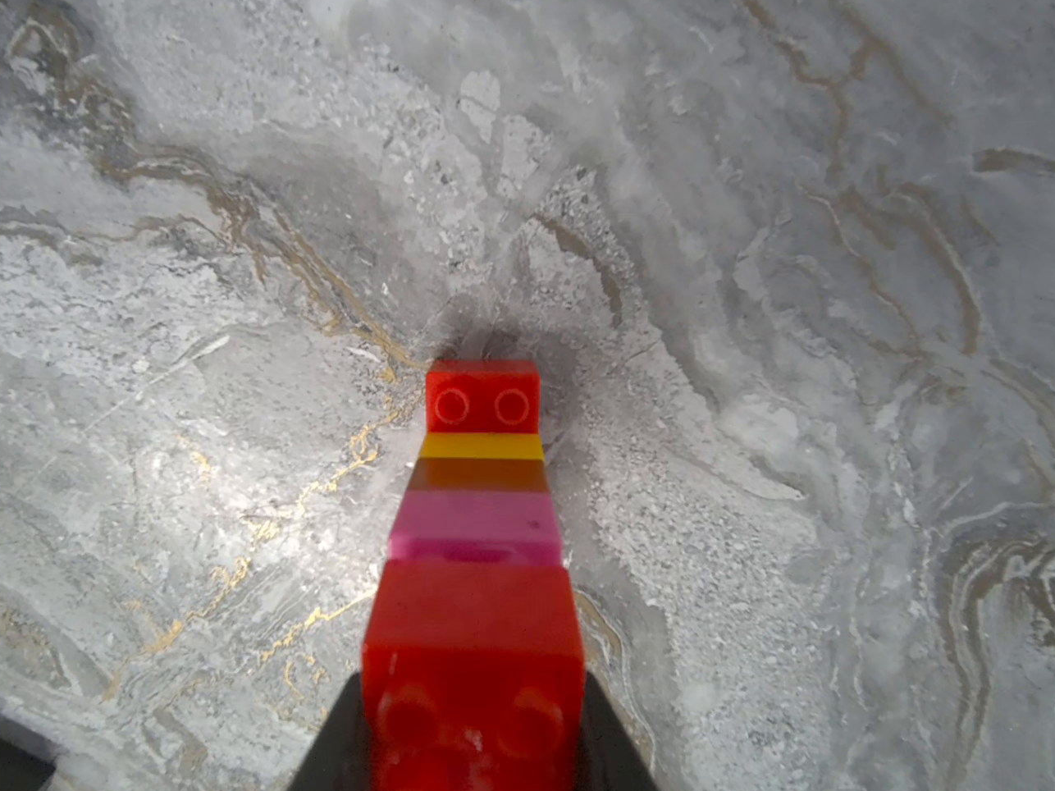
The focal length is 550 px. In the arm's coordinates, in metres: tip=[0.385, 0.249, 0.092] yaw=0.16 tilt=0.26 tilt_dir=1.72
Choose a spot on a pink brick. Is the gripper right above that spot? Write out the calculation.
Pink brick: pixel (469, 527)
Going straight down, the gripper lands at: (479, 706)
Gap right in the picture: about -0.002 m
Gap up in the picture: about 0.025 m
Picture right, in the arm's axes = (cos(yaw), sin(yaw)) = (cos(0.16), sin(0.16)) = (0.987, 0.159)
Picture up, in the arm's axes = (-sin(yaw), cos(yaw)) = (-0.159, 0.987)
Move = gap right * picture right + gap up * picture up = -0.002 * (0.987, 0.159) + 0.025 * (-0.159, 0.987) = (-0.006, 0.024) m
Target = tip + move = (0.385, 0.249) + (-0.006, 0.024) = (0.379, 0.273) m
Distance to move = sqrt((-0.006)^2 + 0.024^2) = 0.025 m
Lined up (within 0.02 m)? 0.025 >= 0.02, so no
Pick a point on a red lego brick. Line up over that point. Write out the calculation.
Red lego brick: pixel (480, 396)
Going straight down, the gripper lands at: (479, 706)
Gap right in the picture: about -0.001 m
Gap up in the picture: about 0.039 m
Picture right, in the arm's axes = (cos(yaw), sin(yaw)) = (cos(0.16), sin(0.16)) = (0.987, 0.159)
Picture up, in the arm's axes = (-sin(yaw), cos(yaw)) = (-0.159, 0.987)
Move = gap right * picture right + gap up * picture up = -0.001 * (0.987, 0.159) + 0.039 * (-0.159, 0.987) = (-0.007, 0.038) m
Target = tip + move = (0.385, 0.249) + (-0.007, 0.038) = (0.378, 0.287) m
Distance to move = sqrt((-0.007)^2 + 0.038^2) = 0.039 m
Lined up to begin with (within 0.02 m)? 0.039 >= 0.02, so no
